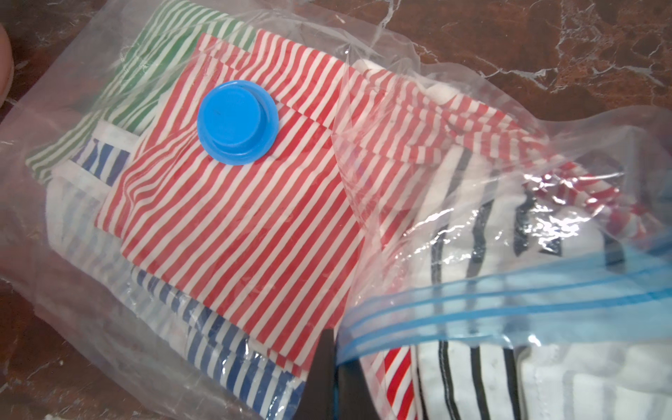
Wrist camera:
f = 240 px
How wide is the round blue valve cap where the fingers would close on it? Use centimeters.
Answer:
4.8
